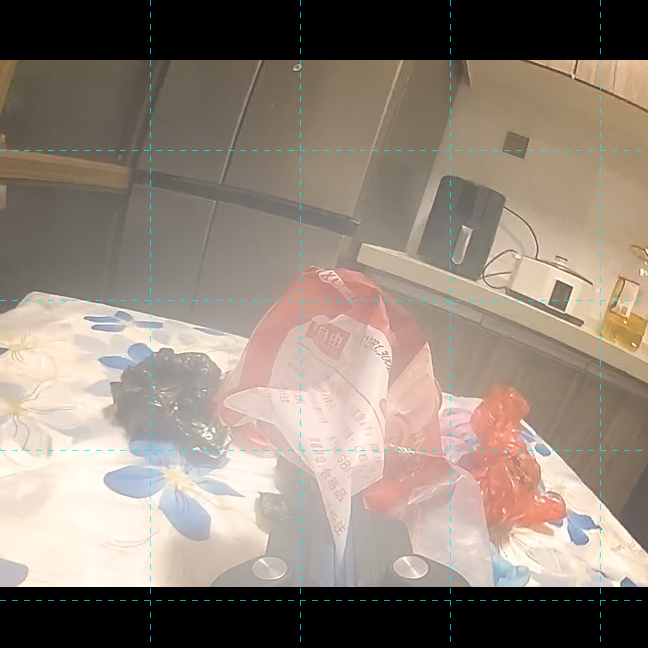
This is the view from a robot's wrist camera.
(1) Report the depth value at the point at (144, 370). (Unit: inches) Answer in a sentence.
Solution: The point at (144, 370) is at a depth of 11.5 inches.
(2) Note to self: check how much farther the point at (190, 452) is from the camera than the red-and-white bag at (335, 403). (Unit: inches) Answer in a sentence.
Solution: The additional distance from the camera to the point at (190, 452), beyond the red-and-white bag at (335, 403), is 6.2 inches.
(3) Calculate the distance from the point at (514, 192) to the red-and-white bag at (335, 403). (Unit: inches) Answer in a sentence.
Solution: The estimated distance from the red-and-white bag at (335, 403) to the point at (514, 192) is 61.0 inches.
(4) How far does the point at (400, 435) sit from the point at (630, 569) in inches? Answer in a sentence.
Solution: The point at (400, 435) lies at a distance from the point at (630, 569) of about 13.4 inches.
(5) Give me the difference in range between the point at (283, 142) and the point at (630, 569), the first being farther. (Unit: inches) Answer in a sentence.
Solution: The point at (283, 142) sits deeper in the scene than the point at (630, 569), by 27.6 inches.
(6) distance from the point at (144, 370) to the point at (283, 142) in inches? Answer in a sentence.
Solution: A string stretched from the point at (144, 370) to the point at (283, 142) would measure 32.7 inches.
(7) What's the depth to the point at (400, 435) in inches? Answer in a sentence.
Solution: The point at (400, 435) appears at a camera distance of 5.9 inches.
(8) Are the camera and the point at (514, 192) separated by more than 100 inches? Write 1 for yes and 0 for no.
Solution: 0
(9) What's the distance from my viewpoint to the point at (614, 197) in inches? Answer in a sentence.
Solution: Seen from the camera, the point at (614, 197) lies at a depth of 50.3 inches.
